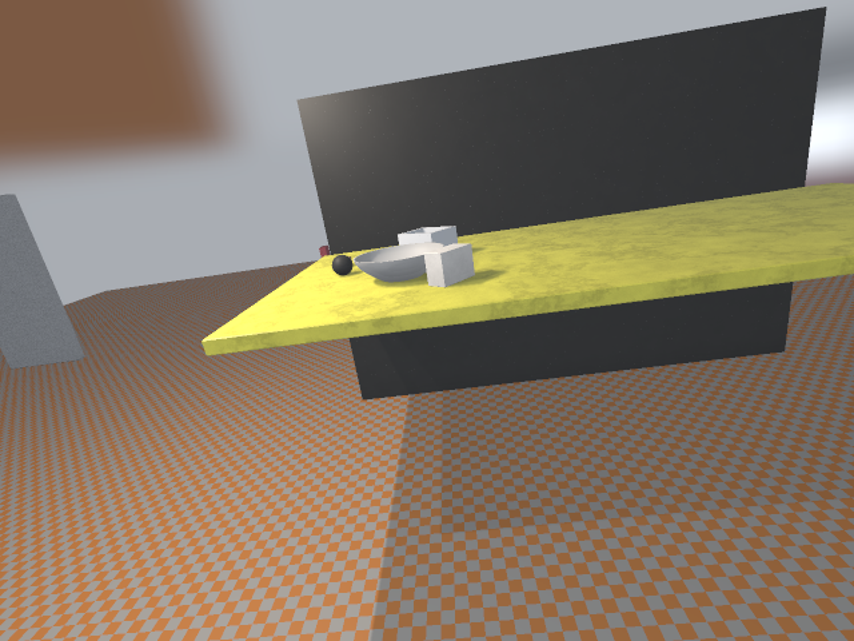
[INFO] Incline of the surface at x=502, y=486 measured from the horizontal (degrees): 0
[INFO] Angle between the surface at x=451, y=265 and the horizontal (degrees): 90
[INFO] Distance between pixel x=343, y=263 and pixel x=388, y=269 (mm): 226
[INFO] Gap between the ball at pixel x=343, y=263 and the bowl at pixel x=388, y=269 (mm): 72
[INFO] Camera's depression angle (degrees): 18
